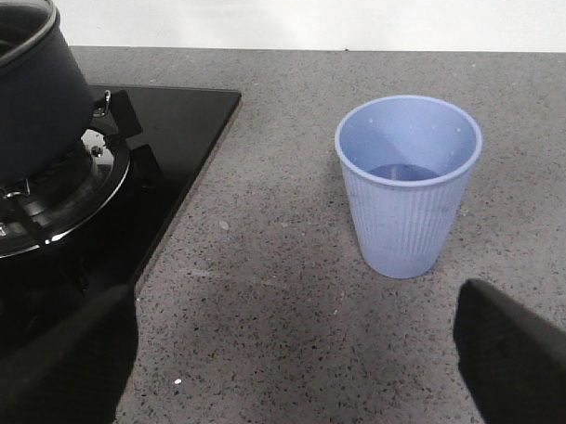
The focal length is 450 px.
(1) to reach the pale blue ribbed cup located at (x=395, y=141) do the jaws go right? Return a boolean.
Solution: True
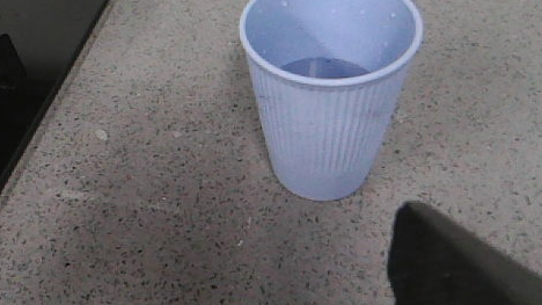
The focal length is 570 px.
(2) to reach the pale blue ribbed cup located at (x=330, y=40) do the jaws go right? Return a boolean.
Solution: True
